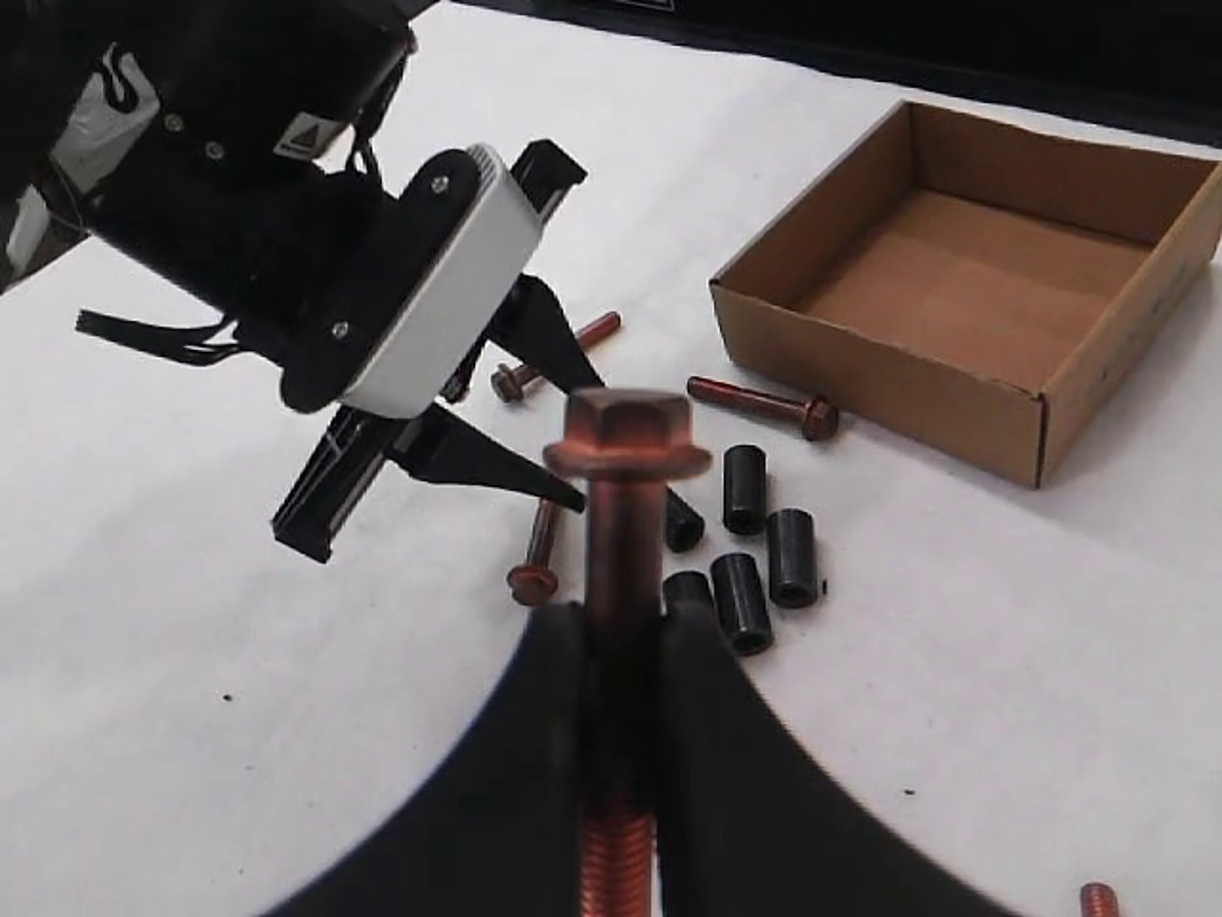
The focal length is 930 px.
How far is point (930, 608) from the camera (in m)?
0.335
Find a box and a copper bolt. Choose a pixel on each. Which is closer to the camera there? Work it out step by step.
Box: at (974, 277), depth: about 43.8 cm
Copper bolt: at (816, 415), depth: about 39.5 cm
Depths: 39.5 < 43.8
Answer: copper bolt
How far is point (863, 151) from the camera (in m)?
0.455
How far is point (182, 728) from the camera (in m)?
0.385
